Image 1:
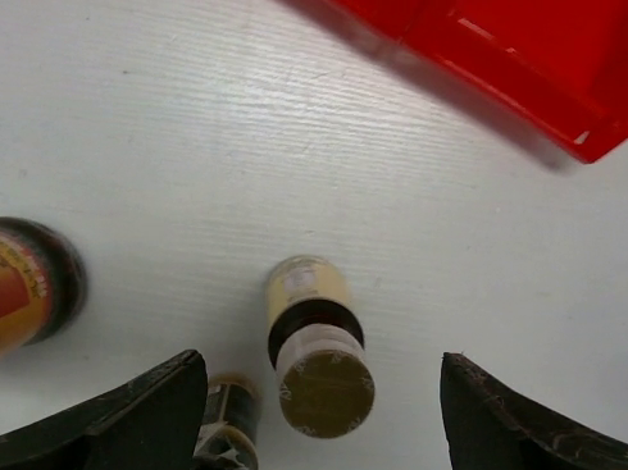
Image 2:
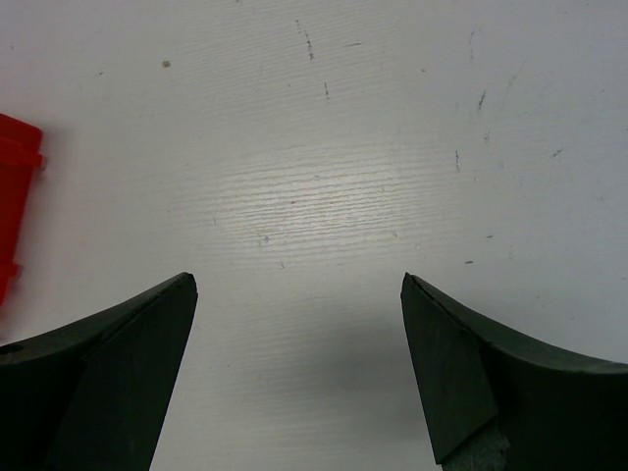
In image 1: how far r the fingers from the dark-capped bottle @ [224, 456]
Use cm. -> 8 cm
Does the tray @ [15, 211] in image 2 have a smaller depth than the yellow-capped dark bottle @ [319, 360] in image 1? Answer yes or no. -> no
